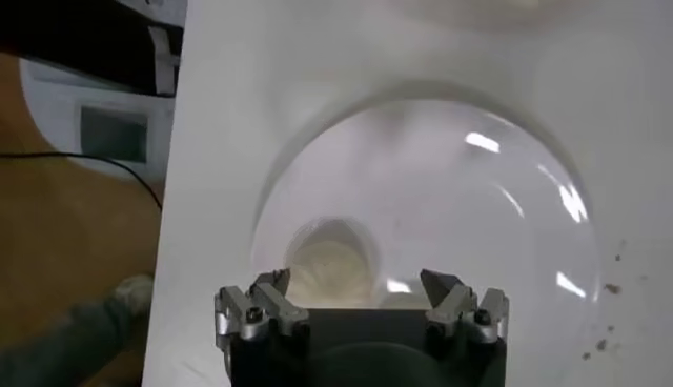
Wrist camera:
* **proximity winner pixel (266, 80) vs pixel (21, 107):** Pixel (266, 80)
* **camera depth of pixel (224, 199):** 0.331m
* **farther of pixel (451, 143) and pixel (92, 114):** Pixel (92, 114)
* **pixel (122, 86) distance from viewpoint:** 0.774m
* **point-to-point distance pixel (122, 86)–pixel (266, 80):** 0.631m
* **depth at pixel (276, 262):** 0.310m
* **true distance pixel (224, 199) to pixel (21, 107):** 1.202m
